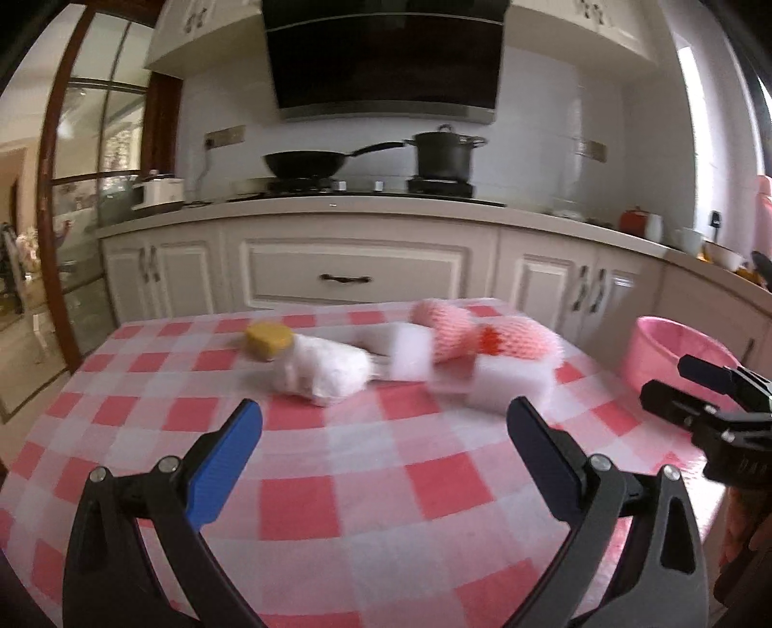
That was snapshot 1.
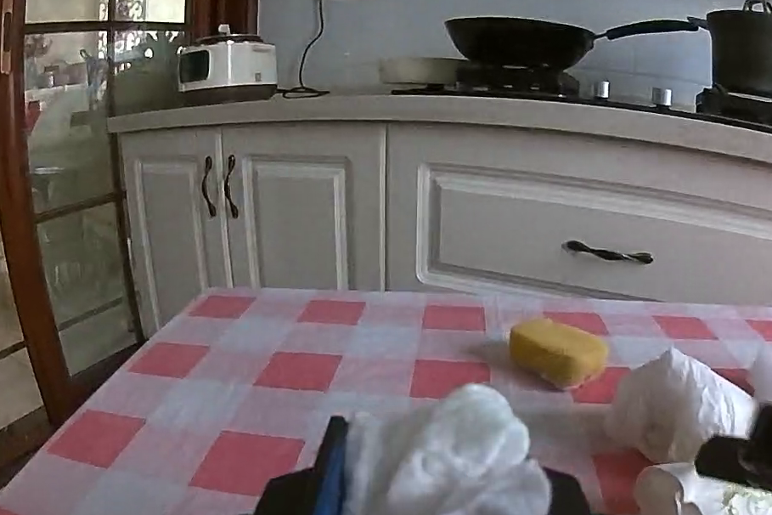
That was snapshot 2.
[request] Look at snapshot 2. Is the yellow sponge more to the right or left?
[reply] right
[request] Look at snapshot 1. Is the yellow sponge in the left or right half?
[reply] left
